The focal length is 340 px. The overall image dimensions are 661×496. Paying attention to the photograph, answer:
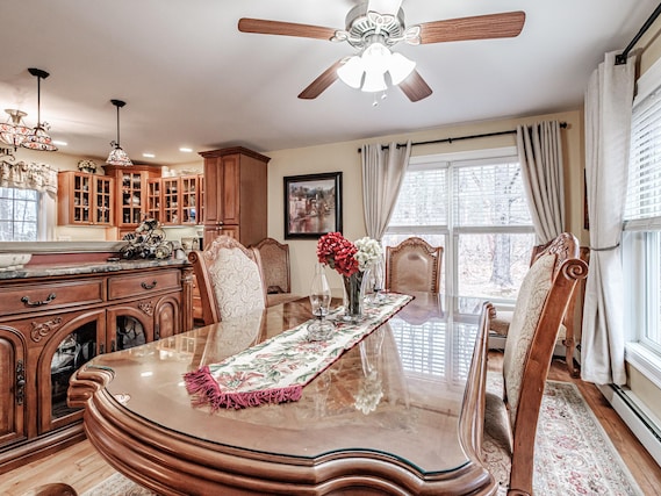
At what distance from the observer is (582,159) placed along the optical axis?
3132mm

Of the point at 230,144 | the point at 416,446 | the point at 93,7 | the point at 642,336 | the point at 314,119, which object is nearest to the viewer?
the point at 416,446

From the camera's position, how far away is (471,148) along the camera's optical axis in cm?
357

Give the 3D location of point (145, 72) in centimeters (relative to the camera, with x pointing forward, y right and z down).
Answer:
(248, -134, -128)

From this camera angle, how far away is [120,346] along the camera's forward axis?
2.12 m

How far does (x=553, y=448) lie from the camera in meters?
1.84

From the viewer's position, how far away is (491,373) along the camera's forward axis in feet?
9.57

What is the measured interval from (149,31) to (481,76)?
226 centimetres

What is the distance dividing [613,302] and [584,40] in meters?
1.65

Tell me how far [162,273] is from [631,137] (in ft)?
10.5

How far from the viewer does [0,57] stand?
7.51 ft

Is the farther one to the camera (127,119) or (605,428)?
(127,119)

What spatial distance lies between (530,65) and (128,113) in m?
3.49

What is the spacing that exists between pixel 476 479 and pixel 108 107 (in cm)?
387

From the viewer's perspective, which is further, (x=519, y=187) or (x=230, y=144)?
(x=230, y=144)

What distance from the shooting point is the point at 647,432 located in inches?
70.0

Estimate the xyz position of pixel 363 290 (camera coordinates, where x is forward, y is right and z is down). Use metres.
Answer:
(1.54, 0.15, 0.20)

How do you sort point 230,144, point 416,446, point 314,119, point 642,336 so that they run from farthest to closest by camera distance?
point 230,144
point 314,119
point 642,336
point 416,446

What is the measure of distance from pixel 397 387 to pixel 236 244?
136 cm

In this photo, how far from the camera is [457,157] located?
3678 millimetres

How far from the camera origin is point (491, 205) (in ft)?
11.8

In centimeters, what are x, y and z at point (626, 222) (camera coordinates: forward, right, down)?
(215, 190, -16)

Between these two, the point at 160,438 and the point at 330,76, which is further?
the point at 330,76
